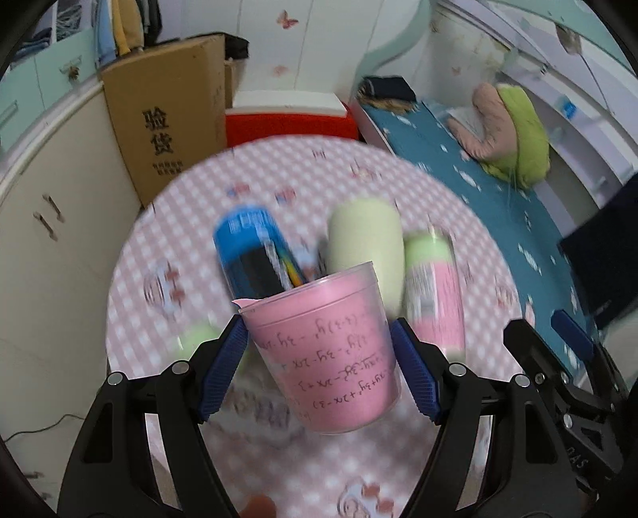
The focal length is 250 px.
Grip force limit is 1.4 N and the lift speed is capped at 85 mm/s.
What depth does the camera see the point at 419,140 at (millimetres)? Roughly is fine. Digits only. 1092
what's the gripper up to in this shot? It seems to be picking up or putting down a cup at the round table.
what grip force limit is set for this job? The grip force limit is 1.4 N.
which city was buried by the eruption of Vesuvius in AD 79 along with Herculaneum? Pompeii was buried in that eruption too.
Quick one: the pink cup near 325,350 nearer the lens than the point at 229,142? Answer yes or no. Yes
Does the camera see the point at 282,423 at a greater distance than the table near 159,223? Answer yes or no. No
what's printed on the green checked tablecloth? The tablecloth is pink and white, with cartoon figures.
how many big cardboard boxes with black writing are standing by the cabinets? There is one big cardboard box with black writing there.
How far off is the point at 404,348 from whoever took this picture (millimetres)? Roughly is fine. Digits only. 92
